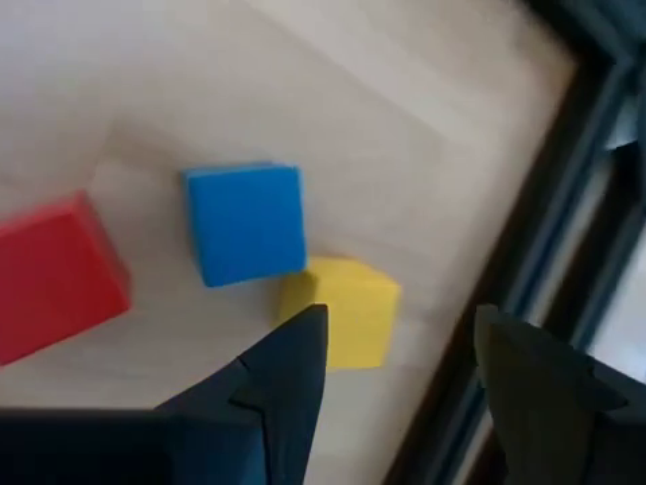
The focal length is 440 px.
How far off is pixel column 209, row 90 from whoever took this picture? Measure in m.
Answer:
0.137 m
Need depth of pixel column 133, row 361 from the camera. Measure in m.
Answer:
0.147 m
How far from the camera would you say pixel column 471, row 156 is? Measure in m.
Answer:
0.179 m
